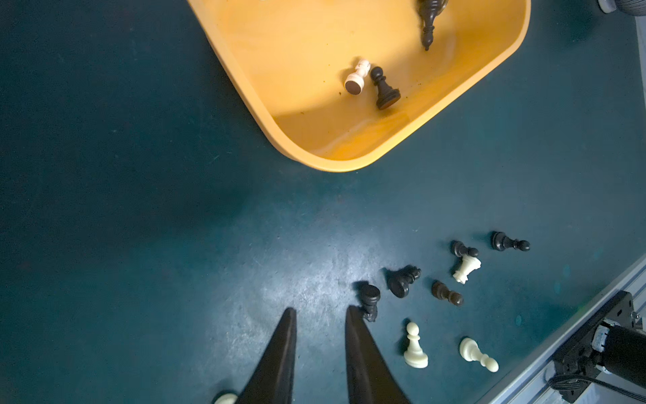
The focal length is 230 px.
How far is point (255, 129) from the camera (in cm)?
17.2
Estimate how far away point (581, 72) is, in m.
0.32
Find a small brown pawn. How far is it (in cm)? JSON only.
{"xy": [440, 291], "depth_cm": 22.7}
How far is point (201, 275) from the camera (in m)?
0.16
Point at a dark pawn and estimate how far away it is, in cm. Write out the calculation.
Location: (389, 96)
Endpoints: (370, 75), (392, 104)
Apparent size = √((392 − 370)² + (104 − 75)²) = 36 px
True size ≈ 3.2 cm
Distance = focal length × true size / apparent size = 230 × 3.2 / 36 = 20.4 cm
